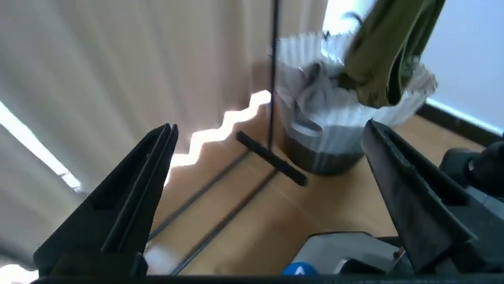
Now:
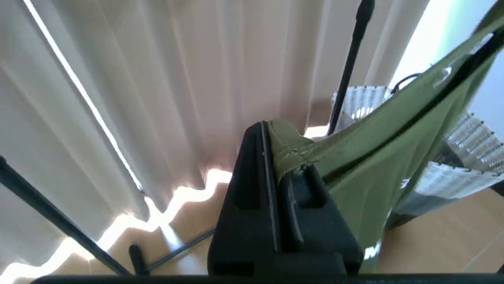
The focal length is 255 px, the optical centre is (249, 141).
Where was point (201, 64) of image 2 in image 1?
[116, 28]
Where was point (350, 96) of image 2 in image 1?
[285, 47]
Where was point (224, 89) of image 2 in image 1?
[150, 56]
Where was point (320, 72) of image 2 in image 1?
[252, 30]
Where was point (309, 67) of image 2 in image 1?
[240, 25]
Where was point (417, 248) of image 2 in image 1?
[372, 182]
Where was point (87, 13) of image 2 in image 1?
out of view
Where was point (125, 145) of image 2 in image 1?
[43, 138]
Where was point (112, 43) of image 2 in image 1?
out of view
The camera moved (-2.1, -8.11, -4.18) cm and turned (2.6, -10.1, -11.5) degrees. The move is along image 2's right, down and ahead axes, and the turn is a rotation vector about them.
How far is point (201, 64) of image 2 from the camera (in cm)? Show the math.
Match in image 1: (116, 28)
Lens distortion: small
With the camera's turn undone = (116, 28) rotated by (-2.6, 10.1, 11.5) degrees = (192, 30)
Parallax in y = 30 - 64 = -34 px
Pixels from centre = 30 - 141 = -111 px
Depth = (focal length * move down - pixels from centre * move ahead) / parallax = (255 * (-8.11) - (-111) * (-4.18)) / (-34) = (-2068.05 - 463.98) / (-34) = -2532.03 / (-34) = 74.5 cm
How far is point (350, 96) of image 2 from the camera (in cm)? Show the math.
Match in image 1: (285, 47)
Lens distortion: small
With the camera's turn undone = (285, 47) rotated by (-2.6, 10.1, 11.5) degrees = (349, 70)
Parallax in y = 70 - 96 = -26 px
Pixels from centre = 70 - 141 = -71 px
Depth = (focal length * move down - pixels from centre * move ahead) / parallax = (255 * (-8.11) - (-71) * (-4.18)) / (-26) = (-2068.05 - 296.78) / (-26) = -2364.83 / (-26) = 91.0 cm
